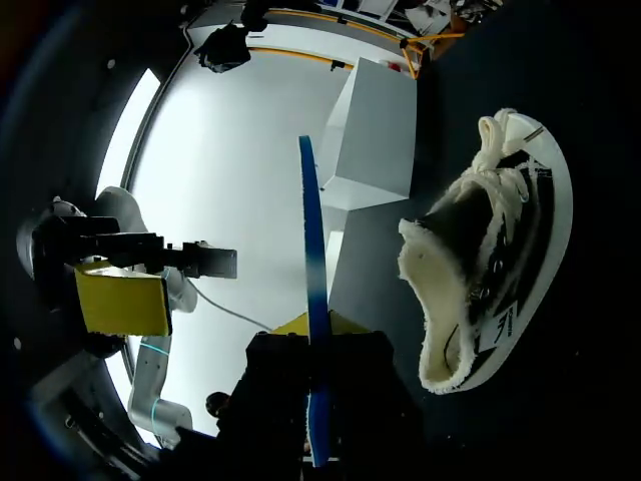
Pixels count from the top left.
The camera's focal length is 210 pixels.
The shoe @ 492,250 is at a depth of 8.8 centimetres.
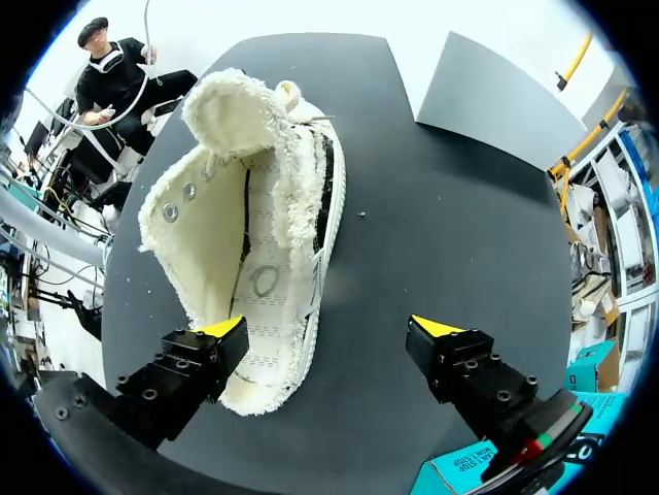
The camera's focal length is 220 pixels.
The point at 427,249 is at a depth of 18.4 centimetres.
